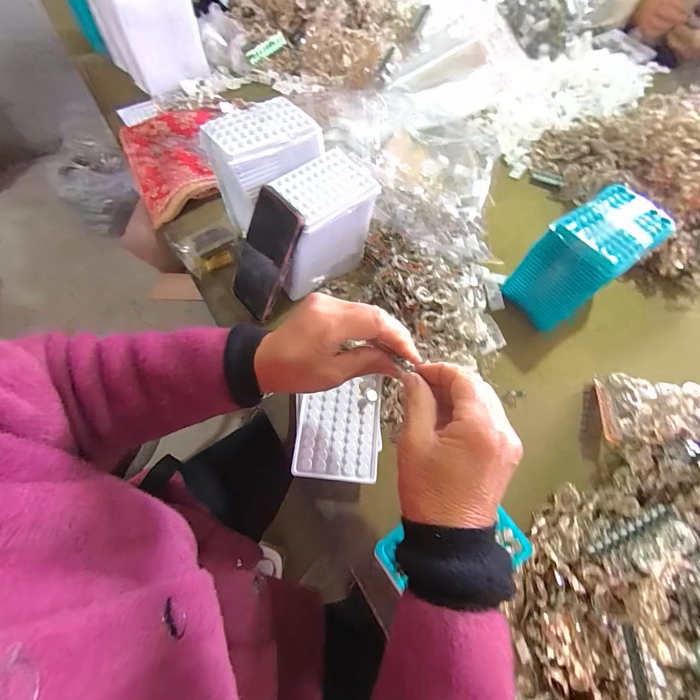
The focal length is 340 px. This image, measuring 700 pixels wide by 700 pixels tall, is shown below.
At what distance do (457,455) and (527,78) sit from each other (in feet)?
2.634

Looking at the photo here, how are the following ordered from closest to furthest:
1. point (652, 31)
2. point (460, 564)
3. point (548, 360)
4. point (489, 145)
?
point (460, 564), point (548, 360), point (489, 145), point (652, 31)

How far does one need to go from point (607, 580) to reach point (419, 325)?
12.52 inches

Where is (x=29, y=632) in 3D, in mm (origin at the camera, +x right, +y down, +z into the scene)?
(-152, 134, 165)

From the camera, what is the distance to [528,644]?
342mm

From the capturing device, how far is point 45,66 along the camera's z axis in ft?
4.278

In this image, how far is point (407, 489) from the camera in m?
0.219

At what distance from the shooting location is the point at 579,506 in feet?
1.279

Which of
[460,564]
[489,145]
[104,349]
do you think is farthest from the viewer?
[489,145]

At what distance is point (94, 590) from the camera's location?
0.208 meters

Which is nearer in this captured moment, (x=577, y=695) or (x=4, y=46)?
(x=577, y=695)

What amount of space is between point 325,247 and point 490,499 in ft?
1.159

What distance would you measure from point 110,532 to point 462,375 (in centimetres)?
27.5

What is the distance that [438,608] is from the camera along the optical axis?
0.190 m

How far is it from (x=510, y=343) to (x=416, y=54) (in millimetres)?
718

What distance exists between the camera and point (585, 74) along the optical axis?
72.4 centimetres

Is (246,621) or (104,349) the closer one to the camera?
(104,349)

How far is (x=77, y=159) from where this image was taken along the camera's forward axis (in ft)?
4.107

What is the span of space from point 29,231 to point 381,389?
5.433 feet

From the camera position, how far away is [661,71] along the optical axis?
2.622ft

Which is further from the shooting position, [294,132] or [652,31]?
[652,31]

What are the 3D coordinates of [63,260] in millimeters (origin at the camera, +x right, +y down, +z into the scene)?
(-1123, -352, 1356)

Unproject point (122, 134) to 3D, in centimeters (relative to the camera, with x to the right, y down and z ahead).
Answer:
(-40.5, -38.4, 61.4)
